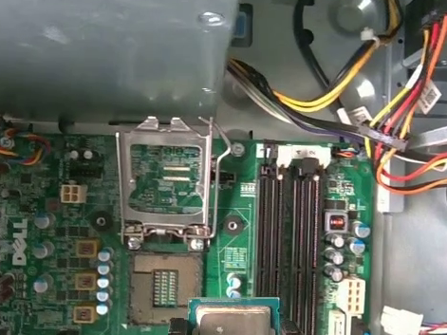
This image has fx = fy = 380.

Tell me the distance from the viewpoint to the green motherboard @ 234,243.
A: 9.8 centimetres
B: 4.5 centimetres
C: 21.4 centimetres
C
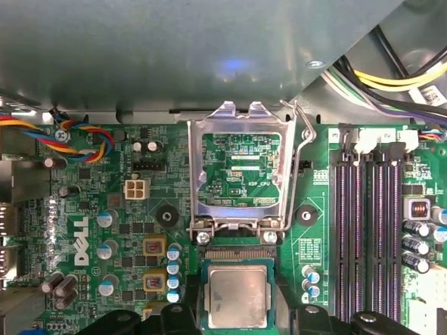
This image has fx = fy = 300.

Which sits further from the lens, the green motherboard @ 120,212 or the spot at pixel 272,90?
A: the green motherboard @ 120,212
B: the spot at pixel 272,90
A
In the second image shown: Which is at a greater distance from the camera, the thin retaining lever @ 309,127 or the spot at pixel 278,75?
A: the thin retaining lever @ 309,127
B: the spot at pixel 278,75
A
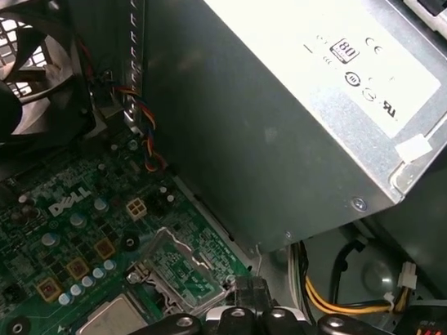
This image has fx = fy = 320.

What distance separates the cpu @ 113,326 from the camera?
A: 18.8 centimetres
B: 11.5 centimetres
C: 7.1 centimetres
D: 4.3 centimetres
A
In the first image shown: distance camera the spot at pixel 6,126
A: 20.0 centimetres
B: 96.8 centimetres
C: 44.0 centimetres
A
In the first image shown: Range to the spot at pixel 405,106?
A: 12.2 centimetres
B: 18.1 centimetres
B
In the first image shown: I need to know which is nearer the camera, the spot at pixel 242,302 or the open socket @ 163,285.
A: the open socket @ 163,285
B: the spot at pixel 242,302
B
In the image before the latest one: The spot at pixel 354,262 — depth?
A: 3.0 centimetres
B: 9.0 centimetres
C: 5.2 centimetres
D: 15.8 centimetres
D
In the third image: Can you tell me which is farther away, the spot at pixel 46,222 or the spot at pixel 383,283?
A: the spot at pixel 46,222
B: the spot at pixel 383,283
B
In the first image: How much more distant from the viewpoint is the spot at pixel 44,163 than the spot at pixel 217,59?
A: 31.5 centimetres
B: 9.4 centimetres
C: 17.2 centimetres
B
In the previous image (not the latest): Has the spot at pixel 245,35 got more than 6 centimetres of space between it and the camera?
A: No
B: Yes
B
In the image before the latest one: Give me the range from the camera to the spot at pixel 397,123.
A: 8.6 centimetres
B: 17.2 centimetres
B
